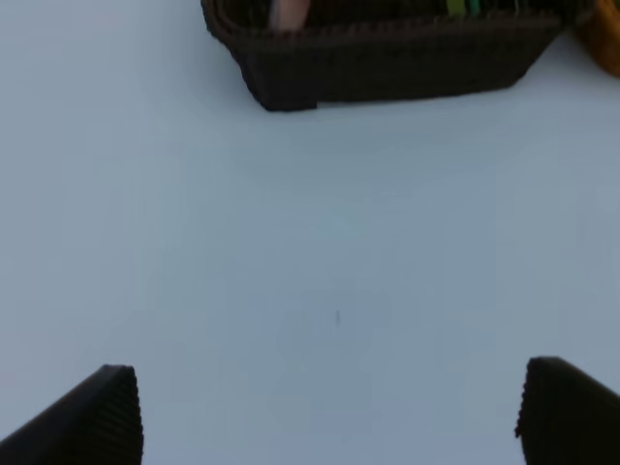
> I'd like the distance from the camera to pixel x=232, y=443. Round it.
39 cm.
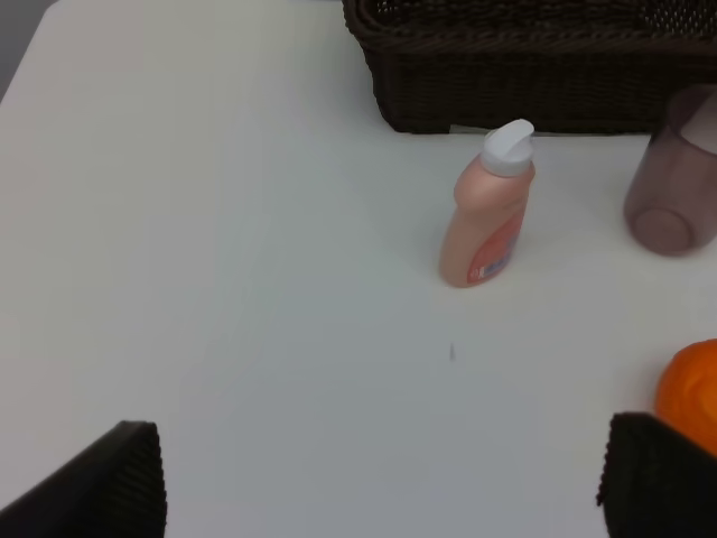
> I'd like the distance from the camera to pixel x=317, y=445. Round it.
39 cm.
